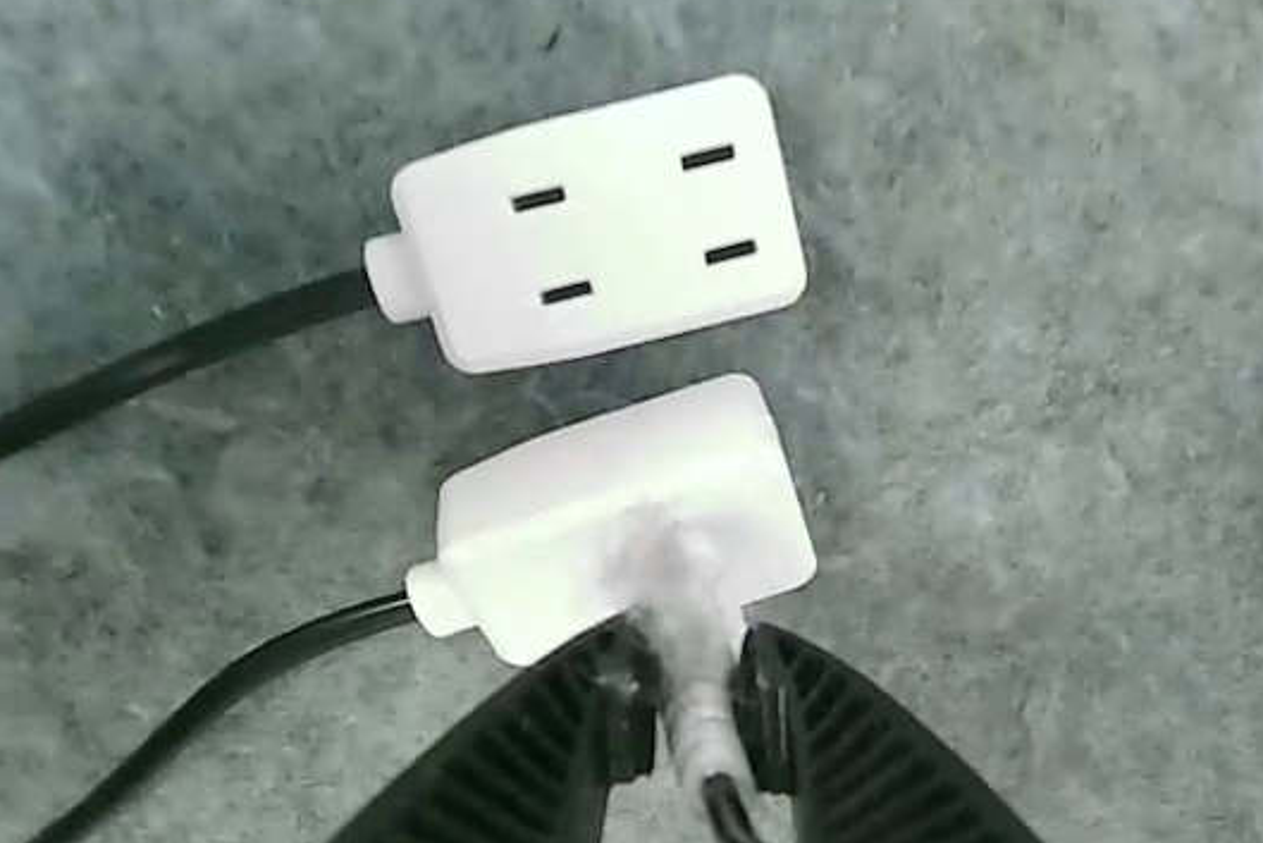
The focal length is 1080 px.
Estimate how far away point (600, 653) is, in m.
0.126
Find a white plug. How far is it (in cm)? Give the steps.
Position in the image: (633, 220)
Endpoints: (373, 285), (786, 184)
Apparent span = √((786 − 373)² + (285 − 184)²) = 425 px
Physical span ≈ 5.0 cm
Distance from the camera = focal length × physical span / apparent span = 1080 × 5.0 / 425 = 12.7 cm
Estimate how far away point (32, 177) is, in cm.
13.7
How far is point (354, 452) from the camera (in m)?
0.153
